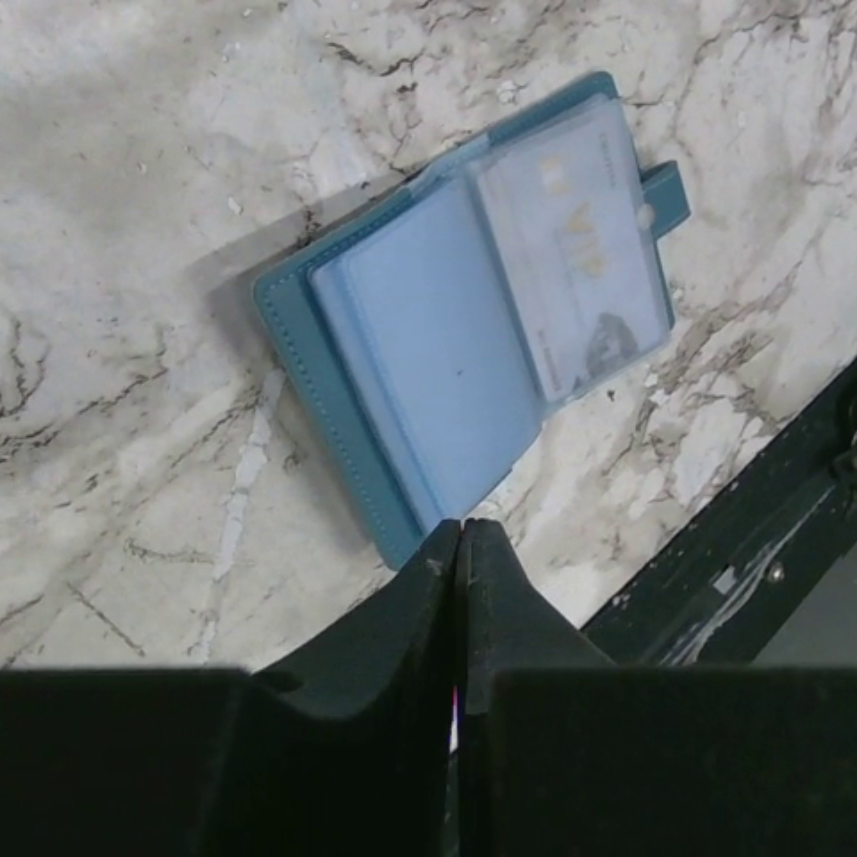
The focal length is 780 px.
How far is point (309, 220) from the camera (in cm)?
21.6
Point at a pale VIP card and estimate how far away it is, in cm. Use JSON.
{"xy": [559, 186], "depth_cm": 25.3}
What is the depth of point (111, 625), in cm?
20.8
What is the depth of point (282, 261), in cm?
21.4
